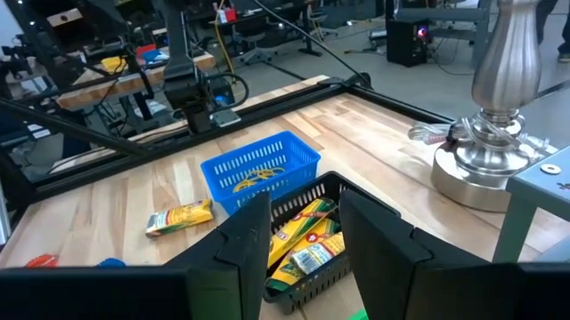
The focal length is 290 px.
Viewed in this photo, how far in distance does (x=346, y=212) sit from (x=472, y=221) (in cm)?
30.9

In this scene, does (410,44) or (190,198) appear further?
(410,44)

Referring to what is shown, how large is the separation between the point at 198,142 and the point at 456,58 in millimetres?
3410

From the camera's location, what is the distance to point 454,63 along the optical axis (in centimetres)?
301.9

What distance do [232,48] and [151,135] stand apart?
3.437 metres

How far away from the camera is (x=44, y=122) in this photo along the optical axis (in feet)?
1.658

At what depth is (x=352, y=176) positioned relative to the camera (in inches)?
17.38

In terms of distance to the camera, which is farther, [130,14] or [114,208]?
[114,208]

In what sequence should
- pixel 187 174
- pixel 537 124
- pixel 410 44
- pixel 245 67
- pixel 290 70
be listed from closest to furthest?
pixel 187 174 → pixel 537 124 → pixel 410 44 → pixel 290 70 → pixel 245 67

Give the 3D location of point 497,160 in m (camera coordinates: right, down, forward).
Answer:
(0.249, 0.002, 0.334)

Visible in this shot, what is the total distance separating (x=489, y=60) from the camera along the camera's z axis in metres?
0.300

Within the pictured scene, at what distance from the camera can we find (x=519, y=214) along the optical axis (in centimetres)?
19.2

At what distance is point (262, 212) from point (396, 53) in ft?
12.101

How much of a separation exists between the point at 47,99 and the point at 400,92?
256.3 cm

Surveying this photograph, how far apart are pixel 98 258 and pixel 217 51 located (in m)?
3.762

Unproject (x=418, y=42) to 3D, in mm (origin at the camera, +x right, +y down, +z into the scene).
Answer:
(1444, -1245, 3085)

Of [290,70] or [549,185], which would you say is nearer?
[549,185]

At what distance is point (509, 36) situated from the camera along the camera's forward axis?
0.928 ft

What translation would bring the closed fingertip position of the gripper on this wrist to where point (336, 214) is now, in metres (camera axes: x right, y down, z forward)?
(0.051, 0.047, 0.229)

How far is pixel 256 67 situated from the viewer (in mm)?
4056

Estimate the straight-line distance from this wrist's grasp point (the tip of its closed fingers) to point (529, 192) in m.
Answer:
0.160

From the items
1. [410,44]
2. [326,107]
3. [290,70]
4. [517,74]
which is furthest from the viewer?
[290,70]

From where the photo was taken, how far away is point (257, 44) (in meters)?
4.102

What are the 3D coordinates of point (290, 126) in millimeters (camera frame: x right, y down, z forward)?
(17, -69, 629)

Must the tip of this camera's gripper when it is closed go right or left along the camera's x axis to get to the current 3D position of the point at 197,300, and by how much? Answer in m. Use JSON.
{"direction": "left", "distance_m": 0.023}

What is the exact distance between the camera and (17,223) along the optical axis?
1.659 feet

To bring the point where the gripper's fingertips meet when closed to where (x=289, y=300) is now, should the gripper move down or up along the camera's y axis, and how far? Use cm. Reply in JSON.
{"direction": "down", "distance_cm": 10.9}
